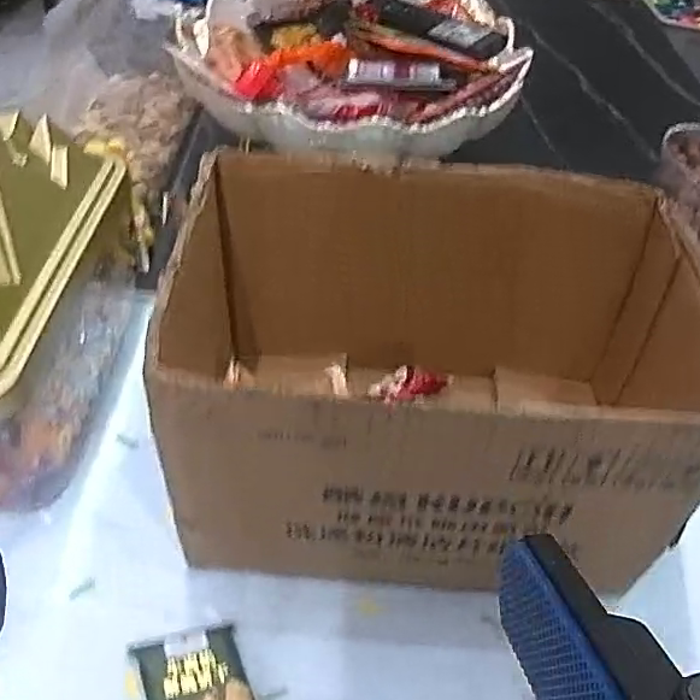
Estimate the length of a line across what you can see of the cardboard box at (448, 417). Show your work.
Physical size ≈ 20.0 cm
Opposite edges: (438, 586), (463, 166)
Size in the image = √((463 - 438)² + (586 - 166)²) = 421 px
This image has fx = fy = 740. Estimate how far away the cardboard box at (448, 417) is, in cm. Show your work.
Depth = focal length · physical size / size in the image = 740 · 20.0 / 421 = 35.2 cm
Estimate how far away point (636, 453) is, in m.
0.242
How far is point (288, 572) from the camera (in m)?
0.353
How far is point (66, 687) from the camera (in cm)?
32.1
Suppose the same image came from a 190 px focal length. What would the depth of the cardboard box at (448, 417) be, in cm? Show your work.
Depth = focal length · physical size / size in the image = 190 · 20.0 / 421 = 9.0 cm
